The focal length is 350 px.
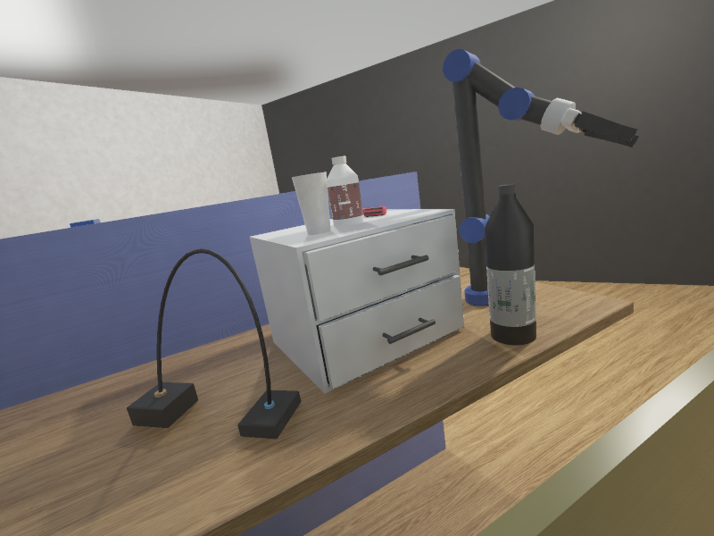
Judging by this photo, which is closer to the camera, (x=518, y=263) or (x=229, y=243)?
(x=518, y=263)

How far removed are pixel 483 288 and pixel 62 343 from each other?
3.667 ft

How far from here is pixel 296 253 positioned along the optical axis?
0.577 metres

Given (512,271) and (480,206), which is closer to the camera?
(512,271)

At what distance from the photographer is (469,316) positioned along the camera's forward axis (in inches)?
33.92

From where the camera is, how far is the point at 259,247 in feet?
2.525

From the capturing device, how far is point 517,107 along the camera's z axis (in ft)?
2.483

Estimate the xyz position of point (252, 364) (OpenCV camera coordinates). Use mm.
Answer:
(-236, 216, 794)

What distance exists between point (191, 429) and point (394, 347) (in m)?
0.385

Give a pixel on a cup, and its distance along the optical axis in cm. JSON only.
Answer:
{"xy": [313, 202], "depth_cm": 66.9}

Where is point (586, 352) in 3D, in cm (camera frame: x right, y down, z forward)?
(150.0, 55.1, 229.9)

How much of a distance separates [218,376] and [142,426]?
0.541 ft

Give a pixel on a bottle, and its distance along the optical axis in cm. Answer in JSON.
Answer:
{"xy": [510, 271], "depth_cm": 66.4}

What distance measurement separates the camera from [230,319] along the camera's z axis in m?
1.129

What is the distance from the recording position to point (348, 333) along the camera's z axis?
2.081ft

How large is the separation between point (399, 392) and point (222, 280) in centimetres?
71.7

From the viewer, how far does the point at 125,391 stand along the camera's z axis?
0.759 metres

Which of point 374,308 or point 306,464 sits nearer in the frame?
point 306,464

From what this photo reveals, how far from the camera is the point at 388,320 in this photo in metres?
0.678
